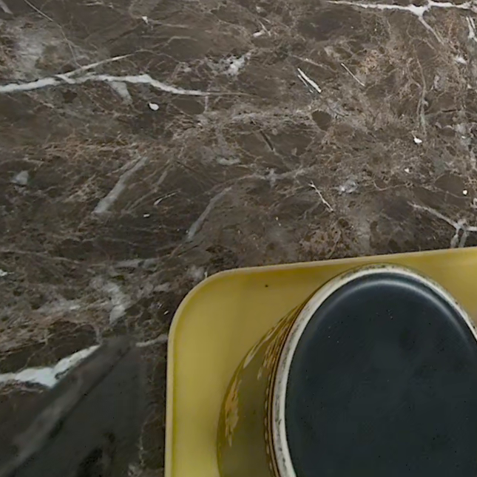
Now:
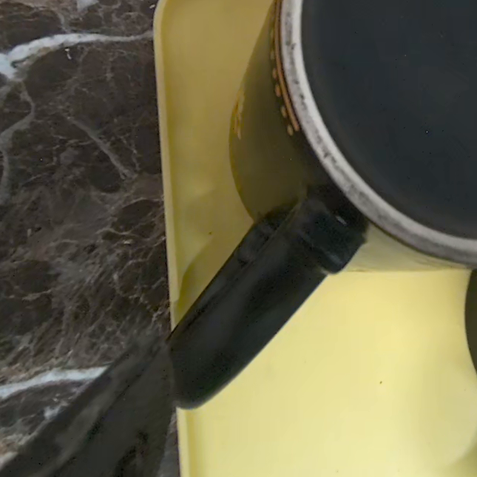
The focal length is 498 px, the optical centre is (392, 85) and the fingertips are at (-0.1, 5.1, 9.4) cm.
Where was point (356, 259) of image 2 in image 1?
out of view
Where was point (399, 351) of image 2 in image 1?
out of view
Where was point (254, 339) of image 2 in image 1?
out of view
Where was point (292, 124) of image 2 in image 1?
out of view
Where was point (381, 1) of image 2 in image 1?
[338, 371]
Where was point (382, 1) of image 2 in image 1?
[339, 372]
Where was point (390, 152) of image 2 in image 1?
out of view
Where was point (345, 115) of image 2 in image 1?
[310, 468]
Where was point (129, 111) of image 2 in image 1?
[141, 410]
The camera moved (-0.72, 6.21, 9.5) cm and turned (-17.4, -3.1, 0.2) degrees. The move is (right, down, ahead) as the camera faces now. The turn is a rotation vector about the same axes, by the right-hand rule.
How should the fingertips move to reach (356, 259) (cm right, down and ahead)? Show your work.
Same point in image 1: out of view, so can't triangulate
Depth by eye ≈ 13.2 cm
Right of the camera ≈ -0.9 cm
Down from the camera ≈ 4.3 cm
From the fingertips = (right, down, depth) − fingertips = (-0.9, 4.3, 13.2) − (-0.1, 5.1, 9.4) = (-0.8, -0.8, 3.8) cm
Would the fingertips close on that exact spot? no
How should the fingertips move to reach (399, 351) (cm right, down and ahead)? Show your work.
Same point in image 1: out of view, so can't triangulate
Depth by eye ≈ 21.1 cm
Right of the camera ≈ 0.3 cm
Down from the camera ≈ 10.6 cm
From the fingertips = (right, down, depth) − fingertips = (0.3, 10.6, 21.1) − (-0.1, 5.1, 9.4) = (0.4, 5.5, 11.7) cm
Would the fingertips close on that exact spot? no
